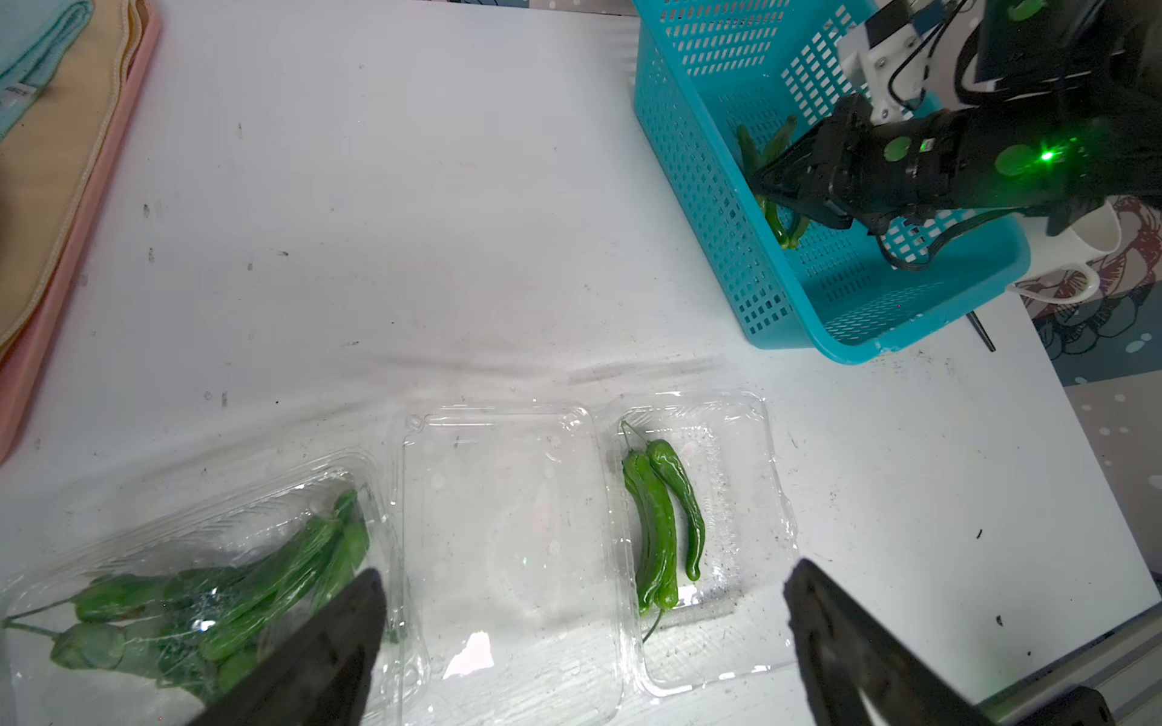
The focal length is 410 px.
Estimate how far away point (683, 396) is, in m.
0.359
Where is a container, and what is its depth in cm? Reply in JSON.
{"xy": [720, 639], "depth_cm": 31.2}
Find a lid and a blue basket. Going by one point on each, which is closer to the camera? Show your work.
Lid: at (502, 492), depth ≈ 30.5 cm
Blue basket: at (736, 64), depth ≈ 45.7 cm
Compare the depths: 30.5 < 45.7
Answer: lid
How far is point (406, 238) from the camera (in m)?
0.340
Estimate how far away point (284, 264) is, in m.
0.313
